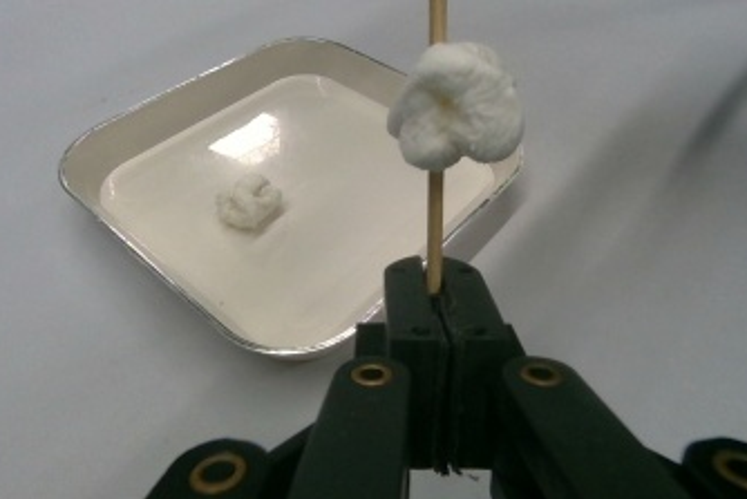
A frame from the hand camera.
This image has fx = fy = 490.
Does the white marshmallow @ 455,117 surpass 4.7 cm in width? nope
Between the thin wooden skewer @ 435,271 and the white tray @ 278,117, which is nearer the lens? the thin wooden skewer
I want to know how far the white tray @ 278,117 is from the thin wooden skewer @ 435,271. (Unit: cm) 17.4 cm
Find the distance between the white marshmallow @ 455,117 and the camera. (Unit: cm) 8.9 cm
